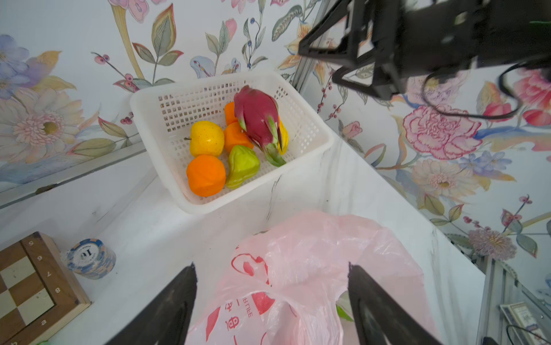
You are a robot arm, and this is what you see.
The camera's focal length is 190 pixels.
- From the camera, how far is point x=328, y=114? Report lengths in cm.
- 70.0 cm
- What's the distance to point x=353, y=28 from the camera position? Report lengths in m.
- 0.164 m
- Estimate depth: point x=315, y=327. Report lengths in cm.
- 19.6 cm
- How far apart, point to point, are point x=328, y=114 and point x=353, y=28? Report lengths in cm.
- 55.6 cm
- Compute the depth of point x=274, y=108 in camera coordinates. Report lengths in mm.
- 375 mm
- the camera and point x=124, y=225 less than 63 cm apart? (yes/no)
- yes
